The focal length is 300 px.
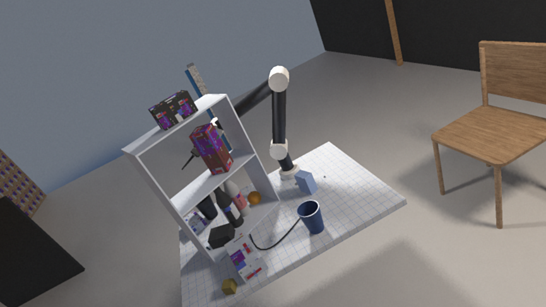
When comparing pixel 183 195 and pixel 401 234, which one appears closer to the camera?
pixel 183 195

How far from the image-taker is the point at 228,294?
101.0 cm

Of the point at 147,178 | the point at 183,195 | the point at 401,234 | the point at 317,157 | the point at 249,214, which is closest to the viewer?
the point at 147,178

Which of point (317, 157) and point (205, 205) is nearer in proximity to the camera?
point (205, 205)

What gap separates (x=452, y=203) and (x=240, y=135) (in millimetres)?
1484

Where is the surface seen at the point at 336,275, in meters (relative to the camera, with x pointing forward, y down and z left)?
(1.794, 0.723, -0.376)

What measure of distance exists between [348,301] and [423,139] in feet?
5.037

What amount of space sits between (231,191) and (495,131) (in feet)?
4.636

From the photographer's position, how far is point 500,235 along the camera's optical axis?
1613 mm

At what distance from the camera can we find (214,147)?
1101mm

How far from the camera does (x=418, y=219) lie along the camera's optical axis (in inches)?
74.58

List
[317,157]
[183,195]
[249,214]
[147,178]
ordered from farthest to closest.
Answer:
[317,157] → [249,214] → [183,195] → [147,178]

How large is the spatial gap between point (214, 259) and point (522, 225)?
161.5cm

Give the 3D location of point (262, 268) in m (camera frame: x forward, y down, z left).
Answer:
(1.031, 0.392, 0.036)

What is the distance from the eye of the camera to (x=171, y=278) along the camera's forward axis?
91.15 inches

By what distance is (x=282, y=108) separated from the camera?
1.264 meters

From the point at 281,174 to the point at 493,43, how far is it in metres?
1.296

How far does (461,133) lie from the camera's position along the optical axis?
168.9 centimetres

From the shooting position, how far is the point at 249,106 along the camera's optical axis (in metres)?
1.344

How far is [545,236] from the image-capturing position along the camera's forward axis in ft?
4.994

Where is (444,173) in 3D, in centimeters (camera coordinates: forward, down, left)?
(213.0, 13.7, -119.7)

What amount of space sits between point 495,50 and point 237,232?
1.602 meters
